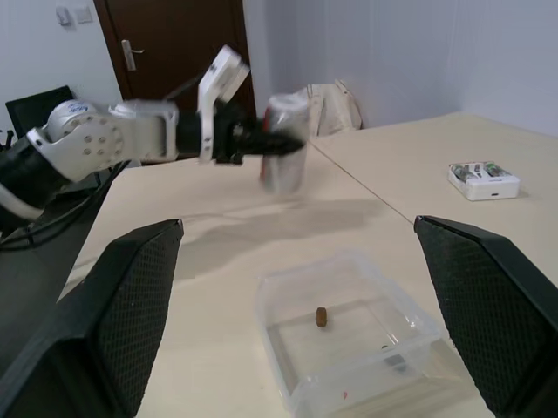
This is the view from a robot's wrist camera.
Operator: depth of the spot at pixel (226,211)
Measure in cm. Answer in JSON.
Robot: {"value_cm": 49}
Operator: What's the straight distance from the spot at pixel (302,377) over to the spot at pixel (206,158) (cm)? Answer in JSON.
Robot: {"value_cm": 24}
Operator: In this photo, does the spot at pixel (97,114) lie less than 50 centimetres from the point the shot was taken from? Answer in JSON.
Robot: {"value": true}
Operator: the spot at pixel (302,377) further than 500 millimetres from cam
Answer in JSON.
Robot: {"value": false}
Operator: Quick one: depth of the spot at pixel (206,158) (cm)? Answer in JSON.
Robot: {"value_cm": 37}
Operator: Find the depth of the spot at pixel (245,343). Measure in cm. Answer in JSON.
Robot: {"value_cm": 28}
